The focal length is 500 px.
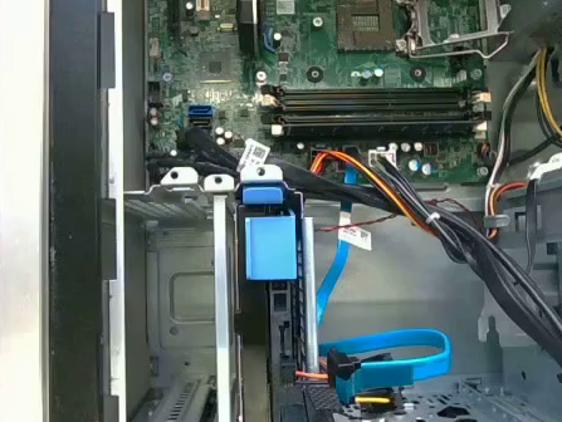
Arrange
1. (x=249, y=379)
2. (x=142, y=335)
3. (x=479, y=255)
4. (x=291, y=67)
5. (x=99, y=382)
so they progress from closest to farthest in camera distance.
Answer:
(x=99, y=382)
(x=249, y=379)
(x=479, y=255)
(x=142, y=335)
(x=291, y=67)

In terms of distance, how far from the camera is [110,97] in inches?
7.79

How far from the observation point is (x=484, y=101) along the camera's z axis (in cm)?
34.7

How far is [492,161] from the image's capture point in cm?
35.7

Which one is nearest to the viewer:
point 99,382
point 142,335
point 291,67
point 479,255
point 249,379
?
point 99,382

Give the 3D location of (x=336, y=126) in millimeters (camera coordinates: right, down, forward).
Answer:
(37, -57, 335)

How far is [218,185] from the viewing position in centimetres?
20.6

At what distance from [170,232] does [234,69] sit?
12.6cm

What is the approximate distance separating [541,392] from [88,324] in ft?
0.902

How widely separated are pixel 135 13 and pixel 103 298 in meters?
0.212

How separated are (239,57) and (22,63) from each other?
0.539ft

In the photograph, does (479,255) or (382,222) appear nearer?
(479,255)

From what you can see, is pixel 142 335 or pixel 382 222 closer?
pixel 142 335

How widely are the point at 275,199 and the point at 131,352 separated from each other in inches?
5.76

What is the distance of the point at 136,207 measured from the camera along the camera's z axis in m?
0.268

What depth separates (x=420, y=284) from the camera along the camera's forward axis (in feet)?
1.213

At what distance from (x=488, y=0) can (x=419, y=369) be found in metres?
0.277

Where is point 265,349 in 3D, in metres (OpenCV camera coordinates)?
(-0.006, 0.059, 0.209)

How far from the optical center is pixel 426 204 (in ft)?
1.004

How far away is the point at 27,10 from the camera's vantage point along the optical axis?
0.373 m

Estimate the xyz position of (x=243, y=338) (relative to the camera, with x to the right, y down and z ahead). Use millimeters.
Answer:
(-16, 54, 209)

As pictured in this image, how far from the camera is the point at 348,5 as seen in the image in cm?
36.5

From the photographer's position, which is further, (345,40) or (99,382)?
(345,40)
